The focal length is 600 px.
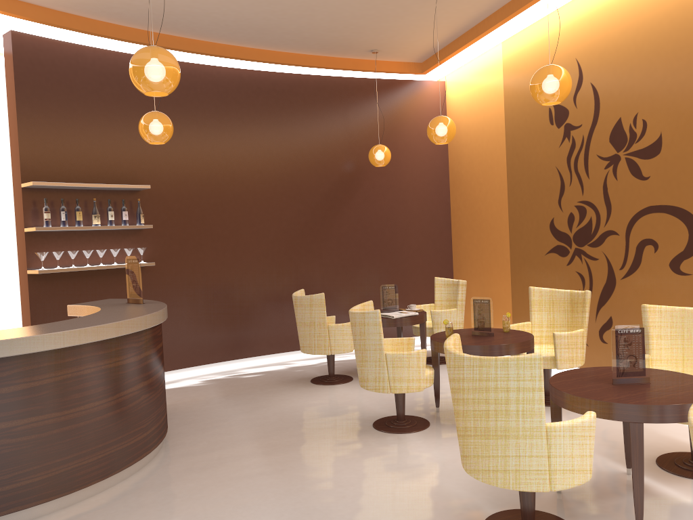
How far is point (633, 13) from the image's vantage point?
5336mm

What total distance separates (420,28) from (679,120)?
10.7ft

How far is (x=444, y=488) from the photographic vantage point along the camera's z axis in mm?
3724

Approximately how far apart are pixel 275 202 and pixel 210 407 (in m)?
3.04

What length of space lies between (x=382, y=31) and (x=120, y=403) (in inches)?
203

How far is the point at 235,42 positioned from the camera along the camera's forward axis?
23.8ft

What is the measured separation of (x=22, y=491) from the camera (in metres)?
3.50

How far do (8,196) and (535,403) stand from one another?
6199mm

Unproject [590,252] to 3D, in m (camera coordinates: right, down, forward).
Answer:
(2.46, -0.08, 6.04)

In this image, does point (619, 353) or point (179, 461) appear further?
point (179, 461)

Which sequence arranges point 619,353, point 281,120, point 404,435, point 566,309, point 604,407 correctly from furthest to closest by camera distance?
1. point 281,120
2. point 566,309
3. point 404,435
4. point 619,353
5. point 604,407

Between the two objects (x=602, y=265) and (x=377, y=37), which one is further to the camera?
(x=377, y=37)

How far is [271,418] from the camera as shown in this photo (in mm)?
5365

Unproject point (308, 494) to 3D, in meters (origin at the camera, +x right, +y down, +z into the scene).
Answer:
(-0.24, 1.46, 3.73)

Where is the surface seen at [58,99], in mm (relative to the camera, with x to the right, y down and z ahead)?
(-3021, -1686, 6296)

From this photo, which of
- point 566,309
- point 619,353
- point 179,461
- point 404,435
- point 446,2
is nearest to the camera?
point 619,353

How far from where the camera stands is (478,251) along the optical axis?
815 cm

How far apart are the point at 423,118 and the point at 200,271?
3.87 m

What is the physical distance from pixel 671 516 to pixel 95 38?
674cm

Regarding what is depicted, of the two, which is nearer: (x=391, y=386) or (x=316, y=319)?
(x=391, y=386)

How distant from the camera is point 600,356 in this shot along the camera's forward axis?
19.6 ft

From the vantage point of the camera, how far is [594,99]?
5859 millimetres

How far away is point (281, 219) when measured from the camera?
7931mm
